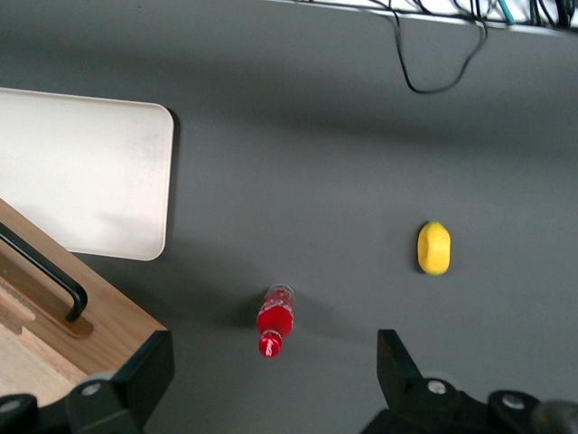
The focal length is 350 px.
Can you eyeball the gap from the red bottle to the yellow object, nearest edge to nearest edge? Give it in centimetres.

21.2 cm

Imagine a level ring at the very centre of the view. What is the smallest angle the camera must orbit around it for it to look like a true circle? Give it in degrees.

6°

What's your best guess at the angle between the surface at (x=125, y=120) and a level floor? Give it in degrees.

1°

